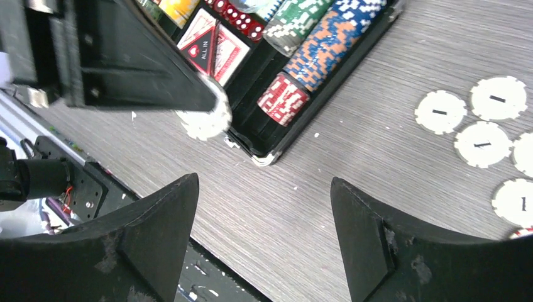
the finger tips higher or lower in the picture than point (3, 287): higher
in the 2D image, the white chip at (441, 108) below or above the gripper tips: above
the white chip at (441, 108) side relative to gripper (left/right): right
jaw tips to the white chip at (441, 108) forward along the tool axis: 104 mm
